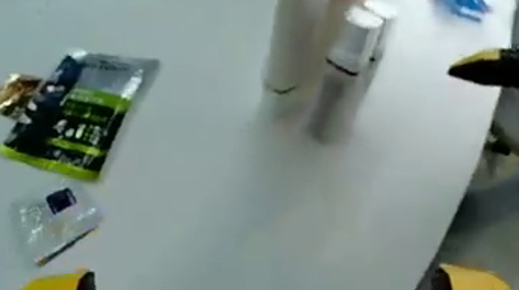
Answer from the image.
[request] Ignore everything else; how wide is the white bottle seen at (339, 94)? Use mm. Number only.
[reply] 31
